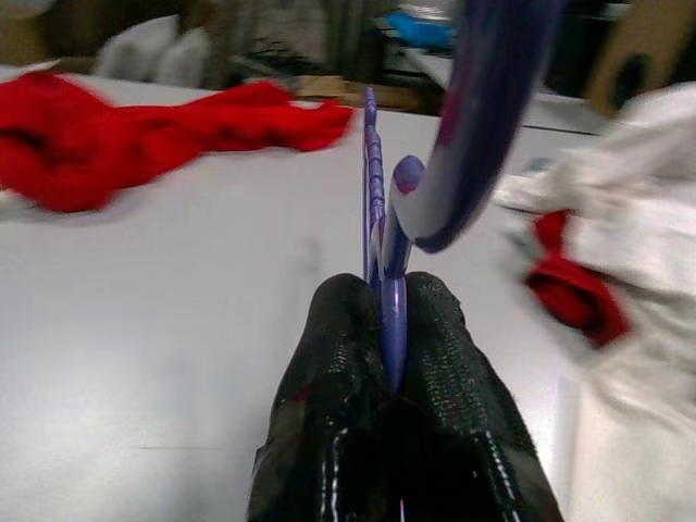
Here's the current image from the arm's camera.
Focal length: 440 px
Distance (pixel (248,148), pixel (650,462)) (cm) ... 48.6
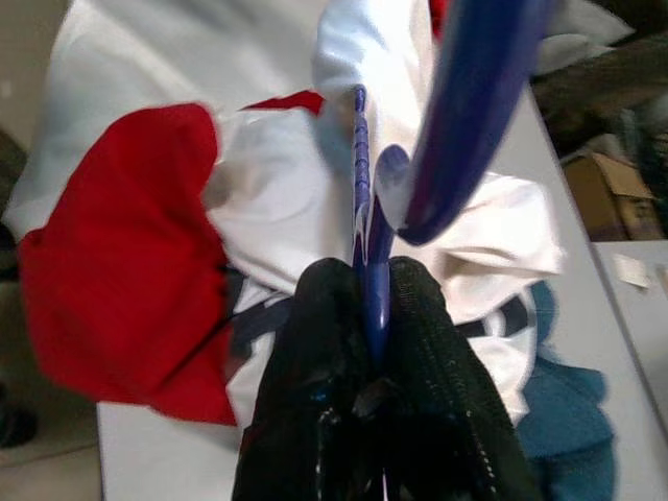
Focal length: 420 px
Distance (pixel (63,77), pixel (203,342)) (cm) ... 23.3
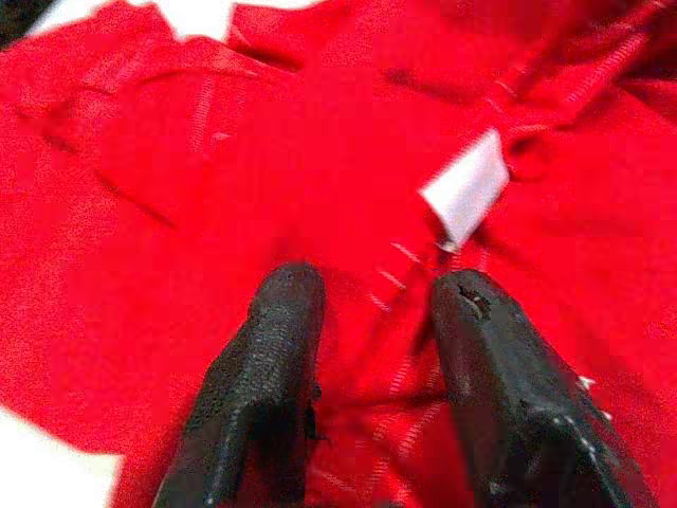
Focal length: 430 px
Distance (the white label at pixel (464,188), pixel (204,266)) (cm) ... 7.3
